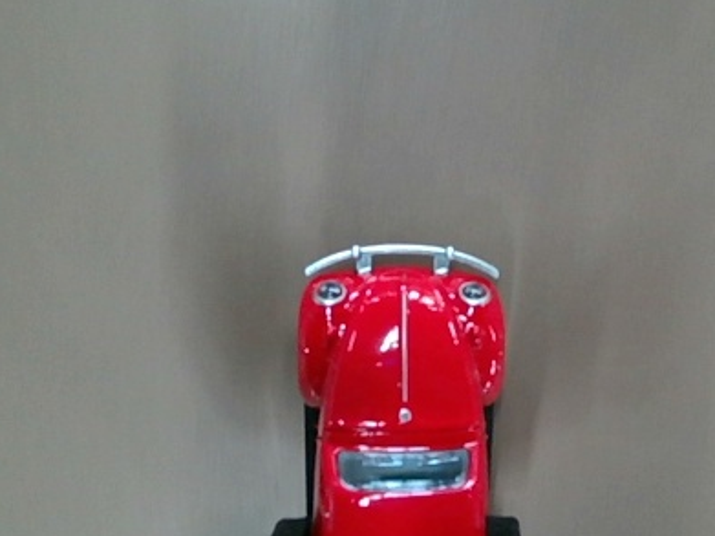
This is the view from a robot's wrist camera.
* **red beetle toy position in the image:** column 399, row 502
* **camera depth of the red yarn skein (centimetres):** Not visible.
